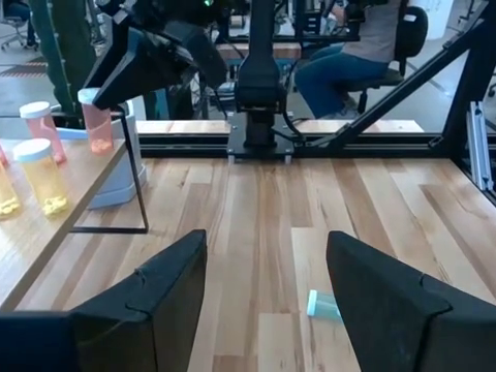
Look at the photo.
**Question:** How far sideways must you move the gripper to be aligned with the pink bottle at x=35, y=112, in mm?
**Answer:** left: 210 mm

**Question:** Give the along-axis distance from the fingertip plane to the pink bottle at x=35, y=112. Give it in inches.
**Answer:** 9 in

